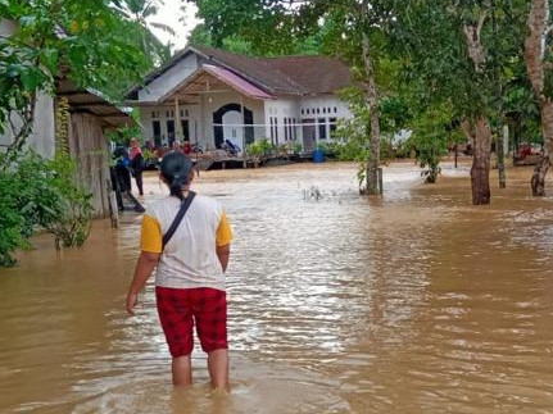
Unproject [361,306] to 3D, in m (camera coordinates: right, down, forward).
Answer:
(0.78, 0.92, 7.82)

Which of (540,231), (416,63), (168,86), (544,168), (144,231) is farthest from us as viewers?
(168,86)

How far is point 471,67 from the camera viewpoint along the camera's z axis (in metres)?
14.4

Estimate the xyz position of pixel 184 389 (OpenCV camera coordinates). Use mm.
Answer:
(-574, 1144, 5436)

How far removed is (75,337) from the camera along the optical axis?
7246 mm

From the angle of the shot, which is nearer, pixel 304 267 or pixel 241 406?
pixel 241 406

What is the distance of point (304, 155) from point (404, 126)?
14097 millimetres

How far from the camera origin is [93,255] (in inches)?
489

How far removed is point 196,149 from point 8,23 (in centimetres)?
2298

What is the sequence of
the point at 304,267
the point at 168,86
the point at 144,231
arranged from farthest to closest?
the point at 168,86 > the point at 304,267 > the point at 144,231

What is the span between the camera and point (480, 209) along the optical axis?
1658cm

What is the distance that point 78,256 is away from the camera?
12345 mm

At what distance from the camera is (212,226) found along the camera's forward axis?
204 inches

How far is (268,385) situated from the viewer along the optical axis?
5536 mm

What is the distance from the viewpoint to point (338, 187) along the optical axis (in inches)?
964

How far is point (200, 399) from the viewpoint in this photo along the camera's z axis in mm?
5261

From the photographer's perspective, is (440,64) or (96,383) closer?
(96,383)

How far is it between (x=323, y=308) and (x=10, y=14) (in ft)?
13.8

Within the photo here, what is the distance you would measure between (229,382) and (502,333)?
2241 mm

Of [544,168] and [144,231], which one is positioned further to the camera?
[544,168]

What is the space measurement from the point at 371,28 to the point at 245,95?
21789 mm

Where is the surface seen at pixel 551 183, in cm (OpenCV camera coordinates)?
(768, -65, 2328)

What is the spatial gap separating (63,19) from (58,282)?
3.11 metres
